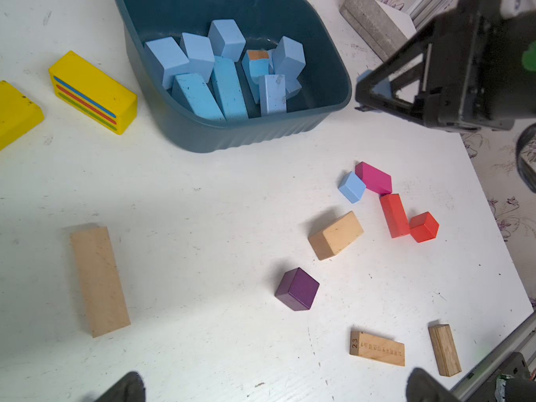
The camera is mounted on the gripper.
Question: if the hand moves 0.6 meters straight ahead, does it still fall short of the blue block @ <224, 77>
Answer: no

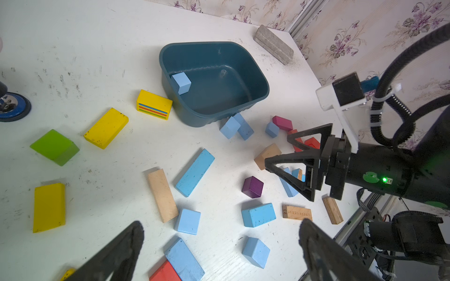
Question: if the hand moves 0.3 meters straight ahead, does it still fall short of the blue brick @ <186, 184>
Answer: no

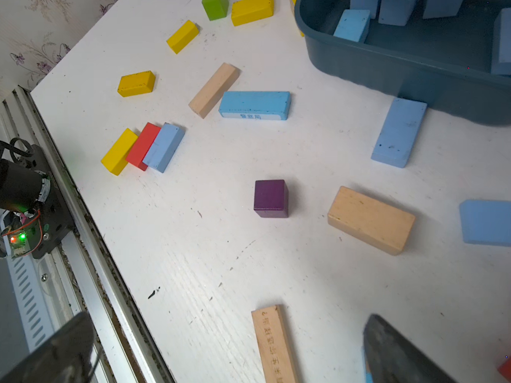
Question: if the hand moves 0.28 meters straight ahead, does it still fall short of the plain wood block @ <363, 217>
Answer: no

